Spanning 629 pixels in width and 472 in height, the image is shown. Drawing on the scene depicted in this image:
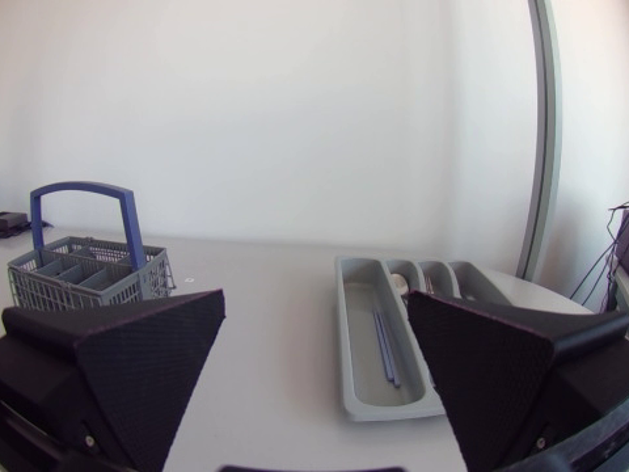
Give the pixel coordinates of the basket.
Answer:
[89,273]

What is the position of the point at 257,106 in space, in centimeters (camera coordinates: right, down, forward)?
(-15.2, -34.0, 72.7)

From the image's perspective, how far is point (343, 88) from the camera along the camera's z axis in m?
0.71

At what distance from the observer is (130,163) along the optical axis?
76.1cm

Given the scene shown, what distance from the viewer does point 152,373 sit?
0.06 m

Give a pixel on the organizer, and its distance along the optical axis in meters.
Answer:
(397,334), 0.375 meters

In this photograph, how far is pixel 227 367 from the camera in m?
0.33

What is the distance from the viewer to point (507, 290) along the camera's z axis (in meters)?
0.54

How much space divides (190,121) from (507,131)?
940 millimetres

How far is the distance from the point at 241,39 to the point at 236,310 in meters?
0.69

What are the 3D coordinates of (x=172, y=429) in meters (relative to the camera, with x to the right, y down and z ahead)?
(-0.039, 0.054, 0.063)

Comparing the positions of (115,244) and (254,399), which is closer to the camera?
(254,399)

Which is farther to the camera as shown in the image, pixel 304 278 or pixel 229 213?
pixel 229 213

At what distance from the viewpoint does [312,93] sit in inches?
28.29

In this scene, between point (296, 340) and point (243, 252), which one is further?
point (243, 252)

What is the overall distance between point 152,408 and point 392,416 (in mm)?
243

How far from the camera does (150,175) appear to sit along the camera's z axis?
0.77m

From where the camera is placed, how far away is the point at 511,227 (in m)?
0.82

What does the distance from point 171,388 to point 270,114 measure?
76.2cm
